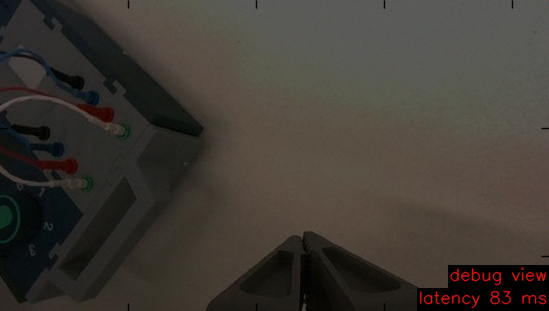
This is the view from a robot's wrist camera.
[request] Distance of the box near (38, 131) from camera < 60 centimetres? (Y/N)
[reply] Y
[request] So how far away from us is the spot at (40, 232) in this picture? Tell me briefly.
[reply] Close to 35.0 centimetres.
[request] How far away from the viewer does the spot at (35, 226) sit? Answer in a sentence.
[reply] The camera is 34.7 centimetres from the spot at (35, 226).
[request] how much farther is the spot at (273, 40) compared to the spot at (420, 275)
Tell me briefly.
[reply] Around 6.7 centimetres deeper.
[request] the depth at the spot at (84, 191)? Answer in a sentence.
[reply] I'd estimate 33.4 centimetres.
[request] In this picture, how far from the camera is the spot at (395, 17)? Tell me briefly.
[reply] Somewhere near 33.8 centimetres.
